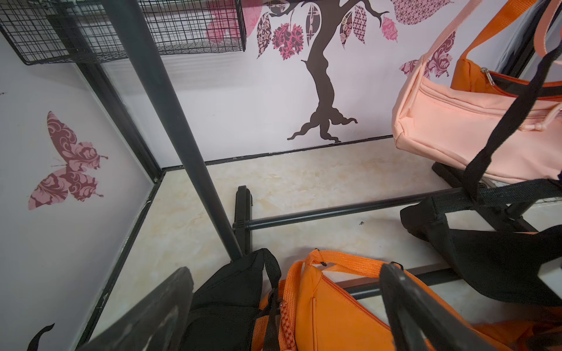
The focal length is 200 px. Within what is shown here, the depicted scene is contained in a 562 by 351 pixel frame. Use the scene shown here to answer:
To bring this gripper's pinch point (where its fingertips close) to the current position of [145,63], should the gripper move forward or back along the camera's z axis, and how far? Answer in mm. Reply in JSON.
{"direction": "forward", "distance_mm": 61}

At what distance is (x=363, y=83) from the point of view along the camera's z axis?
0.623 meters

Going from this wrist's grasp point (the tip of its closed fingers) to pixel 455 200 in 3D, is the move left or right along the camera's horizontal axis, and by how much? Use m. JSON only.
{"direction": "right", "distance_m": 0.223}

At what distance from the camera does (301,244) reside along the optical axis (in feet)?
1.397

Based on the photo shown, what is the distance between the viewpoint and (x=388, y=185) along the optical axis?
0.534m

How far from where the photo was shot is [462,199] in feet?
0.817

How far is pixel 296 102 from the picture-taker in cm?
61.8

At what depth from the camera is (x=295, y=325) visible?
0.956ft

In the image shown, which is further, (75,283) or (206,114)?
(206,114)

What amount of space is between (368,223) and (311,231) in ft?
0.443

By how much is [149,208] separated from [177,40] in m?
0.406

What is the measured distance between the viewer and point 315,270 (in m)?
0.327

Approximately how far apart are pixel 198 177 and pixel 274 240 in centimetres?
26.1

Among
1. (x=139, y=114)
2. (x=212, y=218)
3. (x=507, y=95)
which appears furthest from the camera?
(x=139, y=114)

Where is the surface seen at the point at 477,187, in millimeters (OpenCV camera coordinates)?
(224, 21, 225)

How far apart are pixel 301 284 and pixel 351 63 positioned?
22.18 inches

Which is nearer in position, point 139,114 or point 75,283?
point 75,283

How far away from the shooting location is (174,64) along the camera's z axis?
50.2 cm

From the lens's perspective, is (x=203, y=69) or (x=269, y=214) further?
(x=203, y=69)

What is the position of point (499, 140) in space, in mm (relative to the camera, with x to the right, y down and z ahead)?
(222, -26, 201)

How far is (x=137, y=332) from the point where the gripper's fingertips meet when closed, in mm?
57

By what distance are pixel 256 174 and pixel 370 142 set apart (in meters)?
0.404

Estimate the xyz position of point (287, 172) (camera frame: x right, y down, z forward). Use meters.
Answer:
(0.014, 0.010, 0.594)

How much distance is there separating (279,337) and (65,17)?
0.680m

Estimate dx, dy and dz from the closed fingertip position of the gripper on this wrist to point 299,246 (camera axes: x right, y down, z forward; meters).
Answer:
(0.037, 0.106, 0.328)

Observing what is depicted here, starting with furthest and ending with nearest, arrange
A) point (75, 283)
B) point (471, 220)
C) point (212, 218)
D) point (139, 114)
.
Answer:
point (139, 114)
point (471, 220)
point (75, 283)
point (212, 218)

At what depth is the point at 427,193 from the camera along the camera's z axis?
49.7 centimetres
